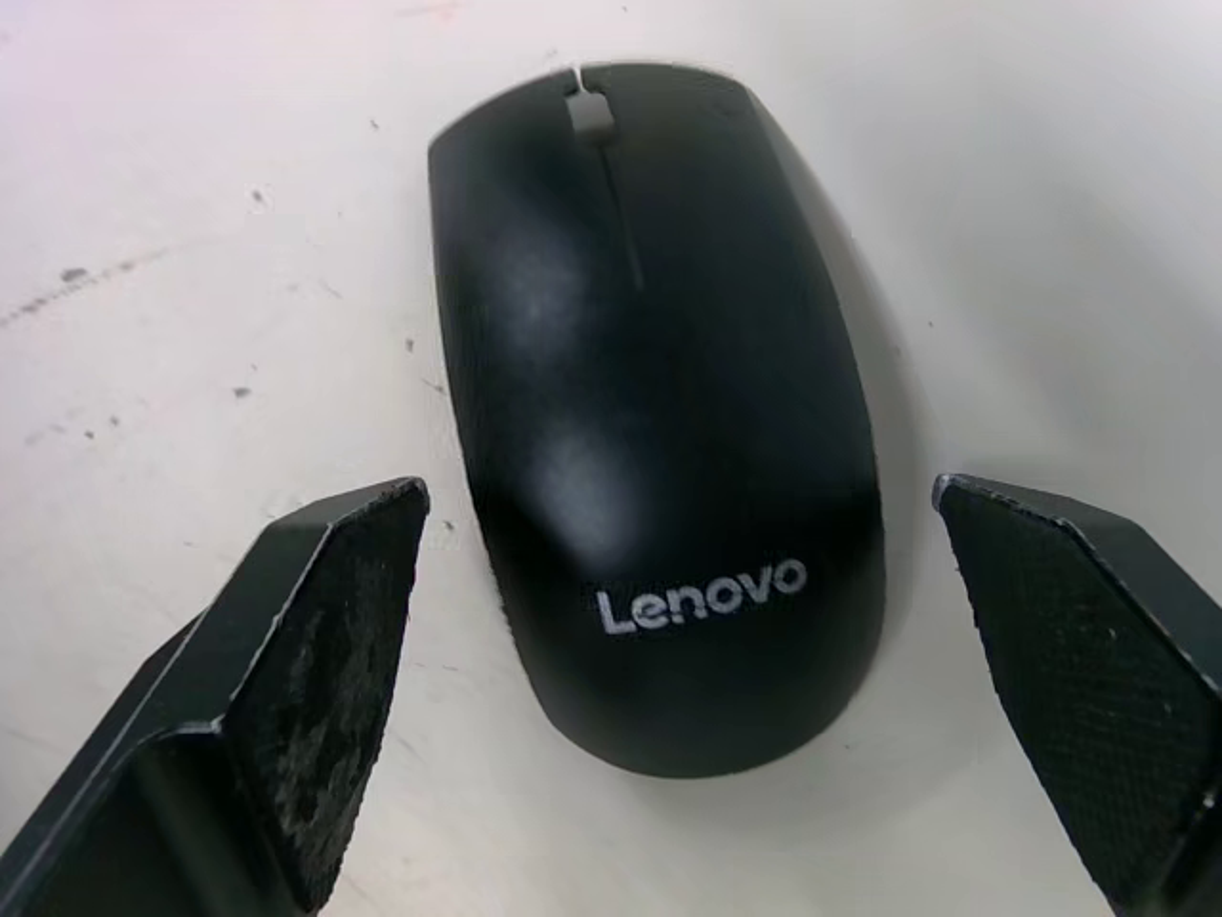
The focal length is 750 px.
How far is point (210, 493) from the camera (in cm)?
12.0
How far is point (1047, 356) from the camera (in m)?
0.115
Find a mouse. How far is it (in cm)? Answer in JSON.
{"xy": [659, 400], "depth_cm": 9.5}
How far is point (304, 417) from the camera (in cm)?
12.2
